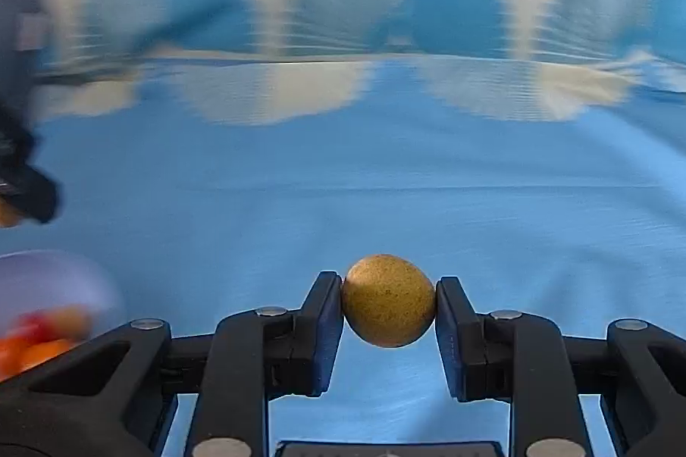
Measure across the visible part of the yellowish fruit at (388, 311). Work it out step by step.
True span: about 2.2 cm
Edges: (388, 255), (388, 348)
Span in the image = 348 - 255 = 93 px
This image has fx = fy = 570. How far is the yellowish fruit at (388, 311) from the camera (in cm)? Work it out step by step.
Distance = focal length * true span / span in the image = 570 * 2.2 / 93 = 13.5 cm
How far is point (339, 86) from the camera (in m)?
0.600
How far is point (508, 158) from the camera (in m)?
0.490
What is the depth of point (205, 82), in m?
0.621
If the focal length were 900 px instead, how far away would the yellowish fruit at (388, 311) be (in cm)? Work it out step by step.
Distance = focal length * true span / span in the image = 900 * 2.2 / 93 = 21.3 cm
